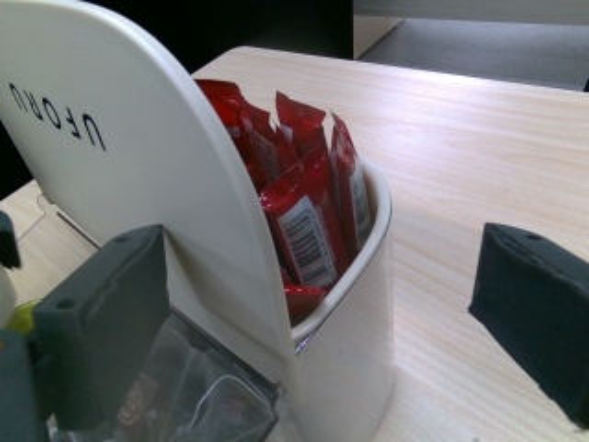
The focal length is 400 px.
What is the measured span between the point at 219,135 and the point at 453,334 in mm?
208

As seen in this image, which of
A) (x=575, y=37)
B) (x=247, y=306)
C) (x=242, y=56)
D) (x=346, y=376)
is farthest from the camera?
(x=575, y=37)

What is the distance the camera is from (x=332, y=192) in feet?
0.40

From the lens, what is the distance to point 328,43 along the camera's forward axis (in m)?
1.32

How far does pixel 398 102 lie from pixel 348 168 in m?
0.33

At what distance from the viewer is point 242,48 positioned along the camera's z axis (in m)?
0.60

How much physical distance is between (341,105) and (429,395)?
1.003 feet

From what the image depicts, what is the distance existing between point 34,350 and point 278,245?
6.6 cm

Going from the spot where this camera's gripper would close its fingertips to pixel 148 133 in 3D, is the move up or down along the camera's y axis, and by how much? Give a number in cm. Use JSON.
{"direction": "up", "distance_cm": 2.5}

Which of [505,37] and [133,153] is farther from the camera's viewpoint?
[505,37]

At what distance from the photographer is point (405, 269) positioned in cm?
26.8

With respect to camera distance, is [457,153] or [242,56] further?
[242,56]

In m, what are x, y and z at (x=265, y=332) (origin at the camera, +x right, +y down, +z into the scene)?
(-0.007, 0.026, 0.094)

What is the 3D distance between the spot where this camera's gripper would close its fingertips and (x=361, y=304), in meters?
0.02

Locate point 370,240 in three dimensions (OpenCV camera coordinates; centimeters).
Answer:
(2.2, 0.6, 11.6)

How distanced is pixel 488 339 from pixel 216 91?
19.4 centimetres

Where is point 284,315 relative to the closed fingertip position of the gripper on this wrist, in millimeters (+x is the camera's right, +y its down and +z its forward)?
(-9, 14, -26)

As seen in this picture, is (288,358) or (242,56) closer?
(288,358)

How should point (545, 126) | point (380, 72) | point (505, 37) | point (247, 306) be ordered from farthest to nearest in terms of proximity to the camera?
point (505, 37) → point (380, 72) → point (545, 126) → point (247, 306)

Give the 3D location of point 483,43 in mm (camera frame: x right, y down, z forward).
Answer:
(773, -728, 1644)

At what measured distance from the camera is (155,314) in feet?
0.28

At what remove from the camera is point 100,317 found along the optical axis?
0.06m

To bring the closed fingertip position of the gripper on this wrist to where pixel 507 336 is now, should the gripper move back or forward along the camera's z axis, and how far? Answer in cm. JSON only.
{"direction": "back", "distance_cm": 2.8}

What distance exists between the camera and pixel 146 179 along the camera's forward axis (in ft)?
0.32

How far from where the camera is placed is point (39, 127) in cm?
13.5

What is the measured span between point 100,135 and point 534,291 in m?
0.10

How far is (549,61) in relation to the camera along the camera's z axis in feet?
4.74
